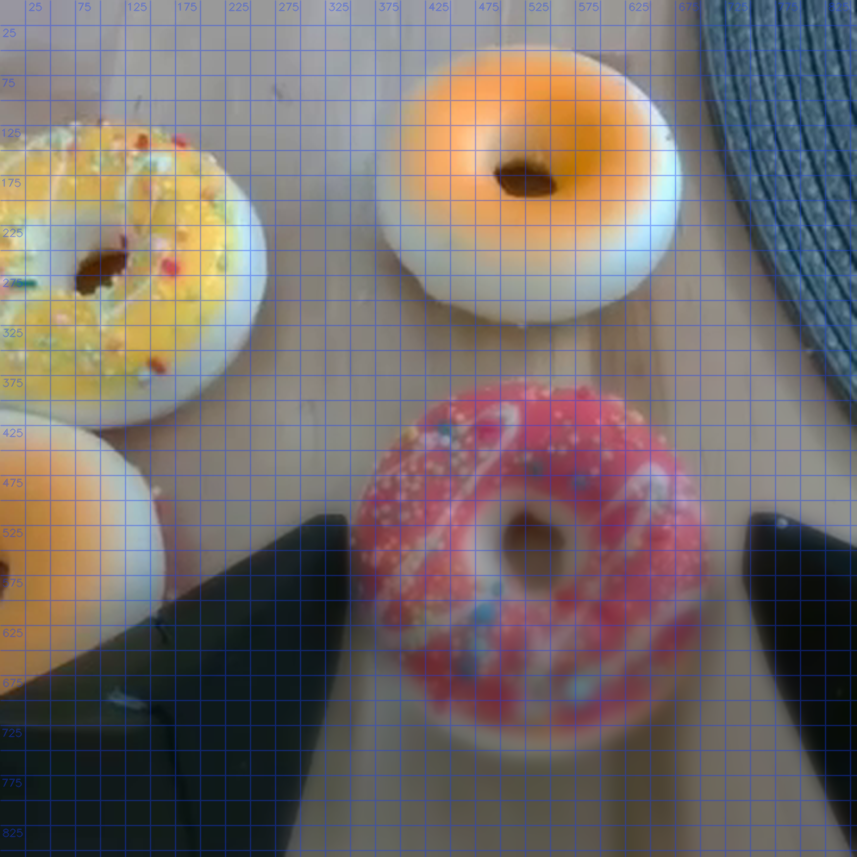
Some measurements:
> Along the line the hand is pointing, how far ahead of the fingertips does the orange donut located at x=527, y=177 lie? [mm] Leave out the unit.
37
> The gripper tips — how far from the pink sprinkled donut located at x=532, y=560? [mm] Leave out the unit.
8
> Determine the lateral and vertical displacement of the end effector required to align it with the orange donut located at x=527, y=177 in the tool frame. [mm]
5 left and 49 up
